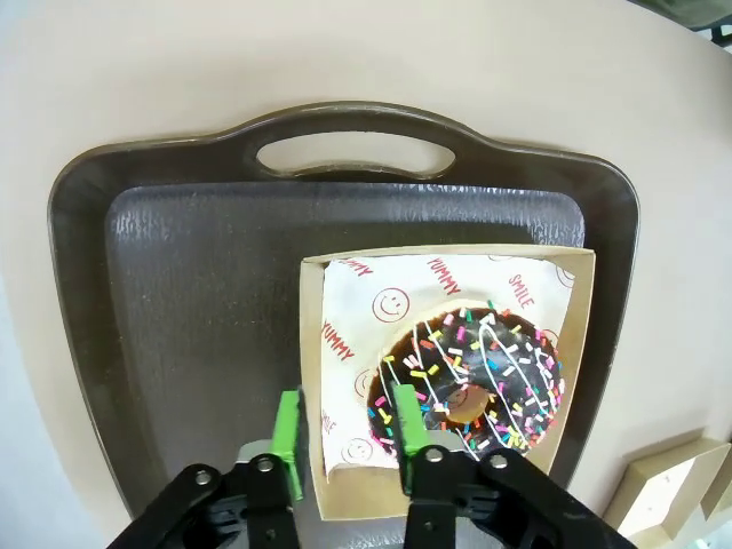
### Along the viewing direction, how far away is the spot at pixel (24,355) in centimeters? Round it. Tell me briefly.
I'd say 20 centimetres.

### Along the viewing direction, how far away is the donut box at pixel (458,255) in centimeters? Round it. Tell me briefly.
I'd say 18 centimetres.

### Along the viewing direction, how far away is the sprinkled chocolate donut at pixel (474,382) in centimeters? Round it. Tell me briefly.
I'd say 17 centimetres.

### Along the viewing direction, how far away is the spot at pixel (177,252) in centimeters? Round it. Tell me briefly.
I'd say 19 centimetres.

